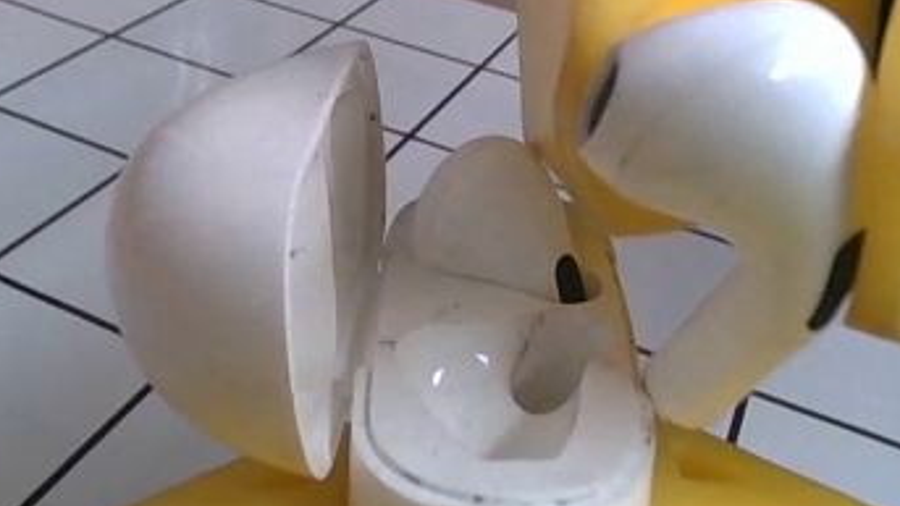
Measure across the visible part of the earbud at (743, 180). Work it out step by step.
True size ~ 2.1 cm
Edge pixels: (696, 15), (792, 353)
Size in the image = sqrt((792 - 696)**2 + (353 - 15)**2) = 351 px
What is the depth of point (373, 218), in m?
0.083
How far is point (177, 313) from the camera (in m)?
0.064
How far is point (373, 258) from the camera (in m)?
0.082
